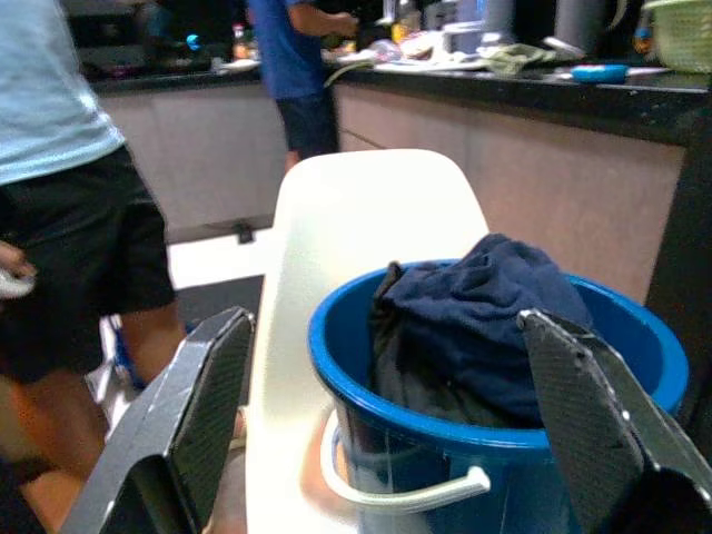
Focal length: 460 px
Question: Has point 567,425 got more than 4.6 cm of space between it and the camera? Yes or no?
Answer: Yes

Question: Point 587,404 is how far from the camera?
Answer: 8.1 cm

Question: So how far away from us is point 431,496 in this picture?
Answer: 28.8 cm

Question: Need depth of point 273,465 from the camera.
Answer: 53.9 cm

